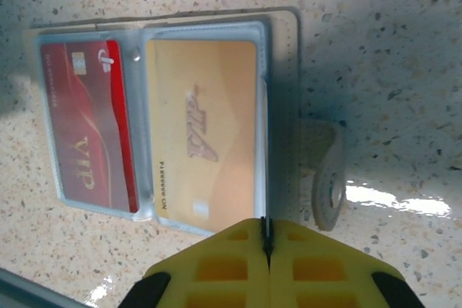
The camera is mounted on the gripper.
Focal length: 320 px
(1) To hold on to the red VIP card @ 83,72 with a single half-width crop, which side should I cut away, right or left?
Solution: Right.
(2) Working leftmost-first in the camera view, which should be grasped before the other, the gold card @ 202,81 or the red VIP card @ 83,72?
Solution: The red VIP card.
